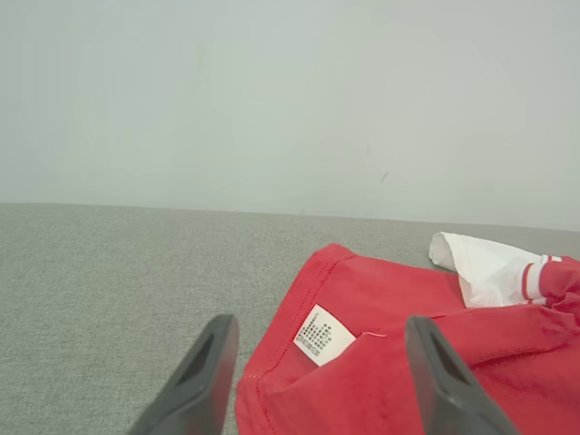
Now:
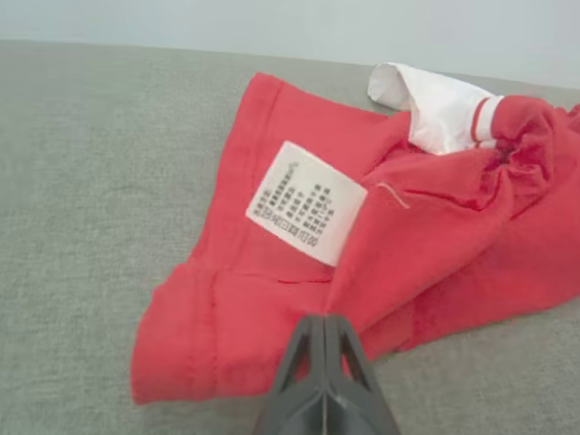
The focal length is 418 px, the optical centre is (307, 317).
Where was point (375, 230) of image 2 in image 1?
hidden
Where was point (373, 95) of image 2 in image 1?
[434, 259]
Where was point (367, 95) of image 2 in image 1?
[429, 258]
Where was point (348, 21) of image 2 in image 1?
[404, 181]
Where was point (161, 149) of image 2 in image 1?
[271, 318]
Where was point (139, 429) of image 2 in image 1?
out of view
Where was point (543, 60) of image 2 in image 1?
out of view
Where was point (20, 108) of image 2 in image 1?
[160, 279]
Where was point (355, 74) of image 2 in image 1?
[418, 239]
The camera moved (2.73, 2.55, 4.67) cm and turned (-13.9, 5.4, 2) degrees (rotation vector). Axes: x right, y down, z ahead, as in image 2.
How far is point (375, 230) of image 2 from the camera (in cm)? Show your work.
Match in image 1: hidden, so can't triangulate
Estimated depth: about 13.6 cm
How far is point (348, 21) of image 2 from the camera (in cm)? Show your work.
Match in image 1: (404, 181)
Lens distortion: too large to triangulate
Estimated depth: about 54.4 cm
